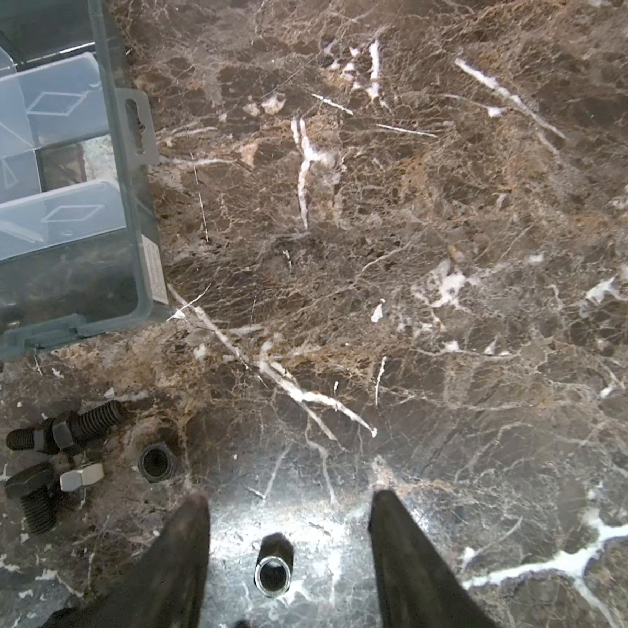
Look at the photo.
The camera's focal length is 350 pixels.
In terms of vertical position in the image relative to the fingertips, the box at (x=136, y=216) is further up.
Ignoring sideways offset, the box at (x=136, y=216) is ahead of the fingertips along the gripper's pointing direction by 12.3 cm.
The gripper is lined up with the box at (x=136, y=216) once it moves 8.2 cm left and 4.7 cm up.
